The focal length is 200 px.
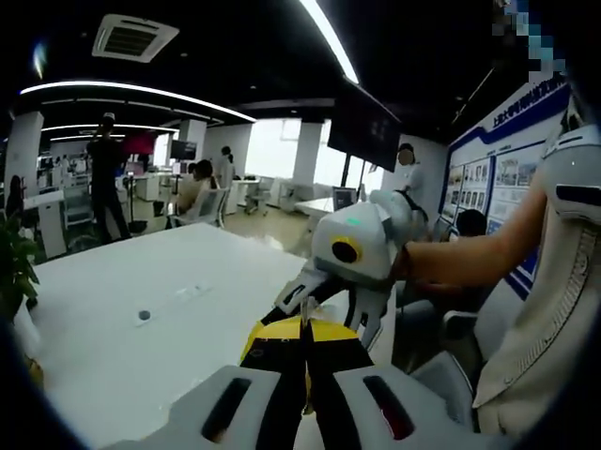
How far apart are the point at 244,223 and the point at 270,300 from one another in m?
3.544

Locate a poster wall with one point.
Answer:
[489, 178]

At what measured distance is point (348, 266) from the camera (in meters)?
0.168

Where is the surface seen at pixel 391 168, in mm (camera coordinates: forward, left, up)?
(1099, -531, 347)

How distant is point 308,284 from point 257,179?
522.4cm

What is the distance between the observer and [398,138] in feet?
3.498

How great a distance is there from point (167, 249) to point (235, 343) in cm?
60.4

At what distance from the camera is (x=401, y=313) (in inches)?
37.10

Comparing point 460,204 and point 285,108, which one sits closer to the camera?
point 460,204

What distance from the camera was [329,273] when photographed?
19.1 cm

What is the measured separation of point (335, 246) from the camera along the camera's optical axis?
16.4cm

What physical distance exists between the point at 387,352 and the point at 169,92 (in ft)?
15.523

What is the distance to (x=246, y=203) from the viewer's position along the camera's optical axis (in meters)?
4.783

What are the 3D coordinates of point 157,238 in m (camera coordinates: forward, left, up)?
(0.827, 0.763, -0.070)

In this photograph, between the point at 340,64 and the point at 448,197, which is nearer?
the point at 340,64

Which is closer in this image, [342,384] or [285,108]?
[342,384]

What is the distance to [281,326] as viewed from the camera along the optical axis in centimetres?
9.1

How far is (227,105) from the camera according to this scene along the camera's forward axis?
13.934 feet
